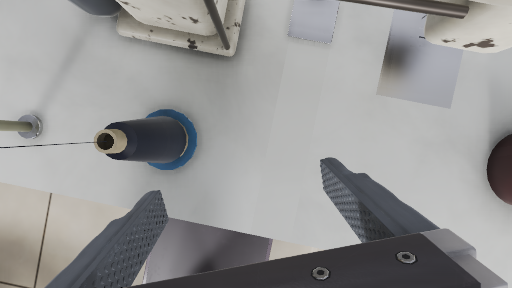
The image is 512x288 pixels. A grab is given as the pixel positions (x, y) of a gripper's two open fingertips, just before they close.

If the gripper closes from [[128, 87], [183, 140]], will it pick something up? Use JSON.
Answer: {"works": false, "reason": "misses"}

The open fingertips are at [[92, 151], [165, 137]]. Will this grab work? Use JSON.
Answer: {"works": true}

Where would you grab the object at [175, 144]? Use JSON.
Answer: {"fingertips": [[131, 110], [133, 171]]}

